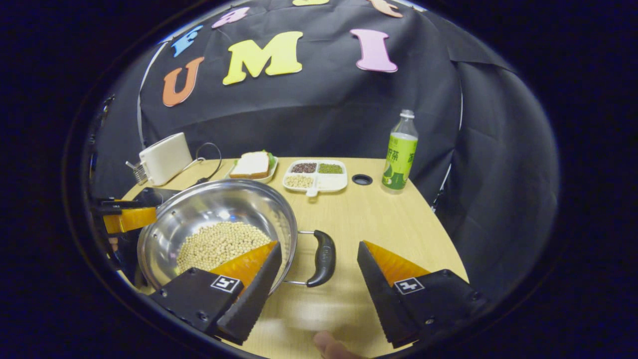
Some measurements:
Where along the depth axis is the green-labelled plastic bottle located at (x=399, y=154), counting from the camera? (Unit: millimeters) 304 mm
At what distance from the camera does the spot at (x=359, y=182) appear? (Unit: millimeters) 404 mm
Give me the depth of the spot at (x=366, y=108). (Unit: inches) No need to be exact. 22 in
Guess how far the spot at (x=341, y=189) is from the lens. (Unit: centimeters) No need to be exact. 38 cm
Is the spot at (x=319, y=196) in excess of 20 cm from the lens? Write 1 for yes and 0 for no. 1
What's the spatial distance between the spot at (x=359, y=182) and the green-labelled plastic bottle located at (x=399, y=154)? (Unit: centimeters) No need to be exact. 14 cm
